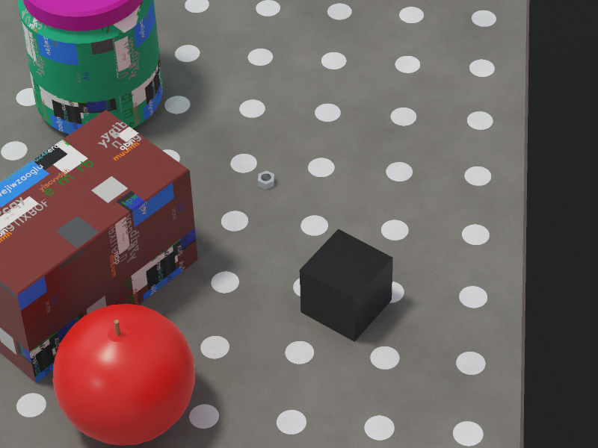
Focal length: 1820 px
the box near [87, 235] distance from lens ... 0.973m
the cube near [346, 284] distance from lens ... 0.999m
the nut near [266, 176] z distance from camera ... 1.102m
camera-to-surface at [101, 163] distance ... 1.008m
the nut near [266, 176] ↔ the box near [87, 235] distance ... 0.164m
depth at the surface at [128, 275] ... 1.015m
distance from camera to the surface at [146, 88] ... 1.116m
